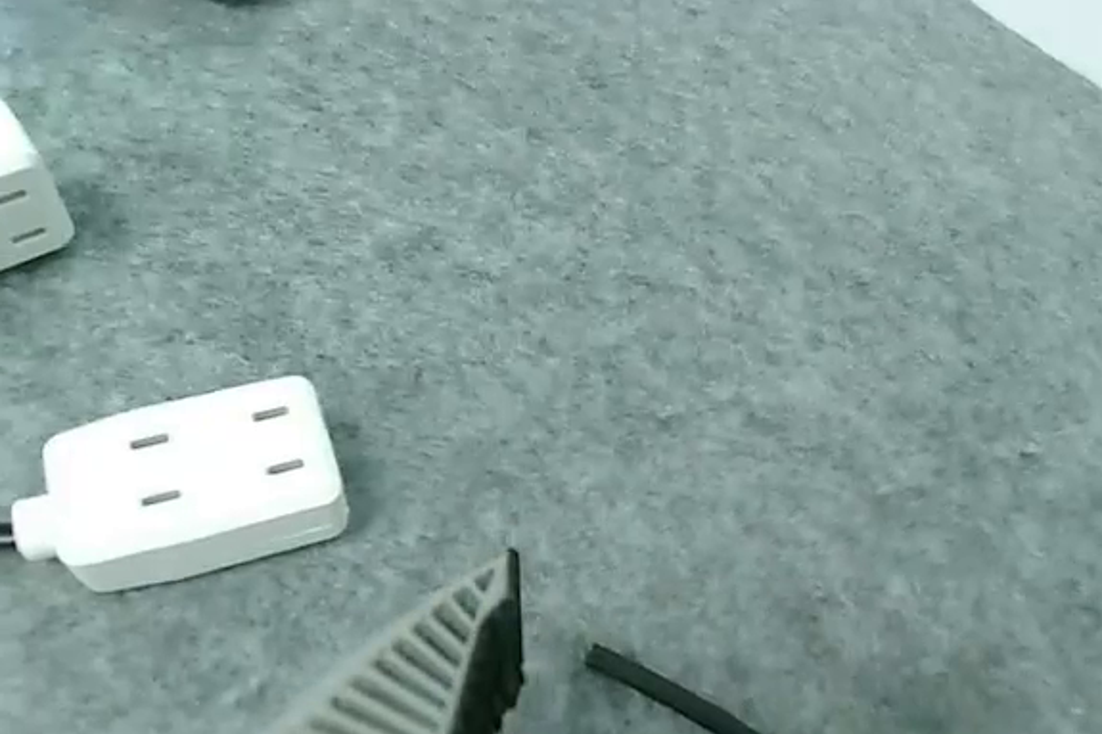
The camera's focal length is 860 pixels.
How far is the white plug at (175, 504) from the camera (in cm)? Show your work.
True size ≈ 3.3 cm
Edges: (150, 407), (194, 574)
Size in the image = √((194 − 150)² + (574 − 407)²) = 173 px
Distance = focal length × true size / size in the image = 860 × 3.3 / 173 = 16.4 cm
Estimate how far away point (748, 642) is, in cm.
19.8
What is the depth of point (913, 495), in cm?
23.3
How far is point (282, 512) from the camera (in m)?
0.163
